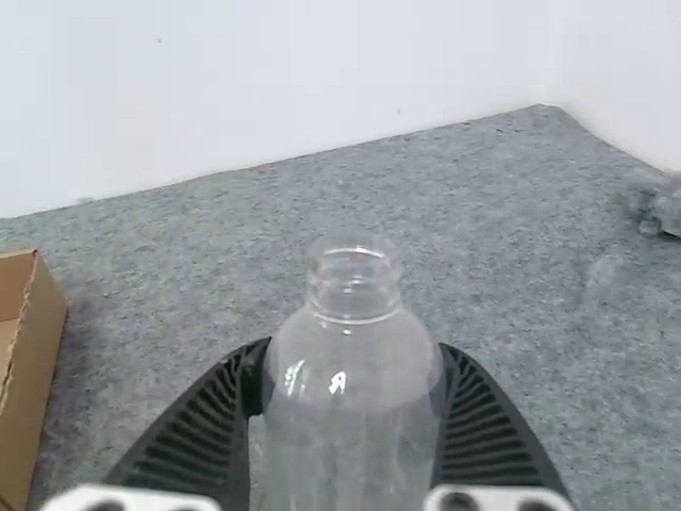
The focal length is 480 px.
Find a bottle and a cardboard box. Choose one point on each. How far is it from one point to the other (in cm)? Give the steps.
Bottle: at (353, 377), depth ≈ 10.4 cm
Cardboard box: at (32, 300), depth ≈ 28.7 cm
Gap in the image plane ≈ 19.1 cm
Depth gap = 28.7 − 10.4 = 18.3 cm
Total distance = √(gap in the image plane² + depth gap²) = √(19.1² + 18.3²) = 26.5 cm
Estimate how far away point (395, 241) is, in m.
0.399
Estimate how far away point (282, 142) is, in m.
0.506
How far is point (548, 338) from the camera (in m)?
0.314
